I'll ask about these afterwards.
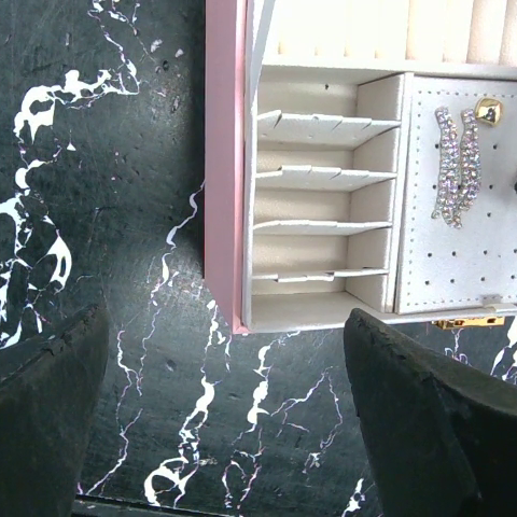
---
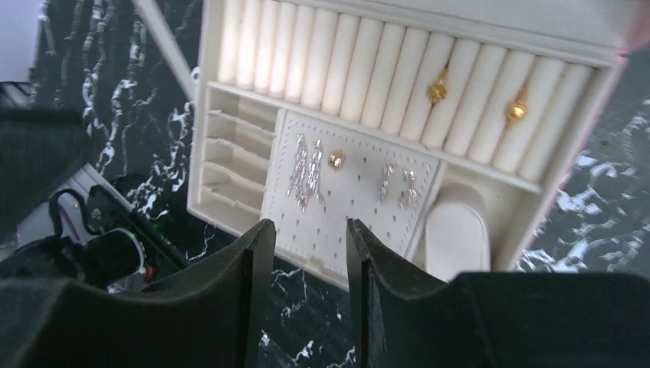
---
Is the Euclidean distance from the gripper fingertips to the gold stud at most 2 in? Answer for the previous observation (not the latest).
no
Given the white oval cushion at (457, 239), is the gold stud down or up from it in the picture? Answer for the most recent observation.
up
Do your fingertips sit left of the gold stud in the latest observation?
yes
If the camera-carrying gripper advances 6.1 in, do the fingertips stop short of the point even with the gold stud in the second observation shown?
no
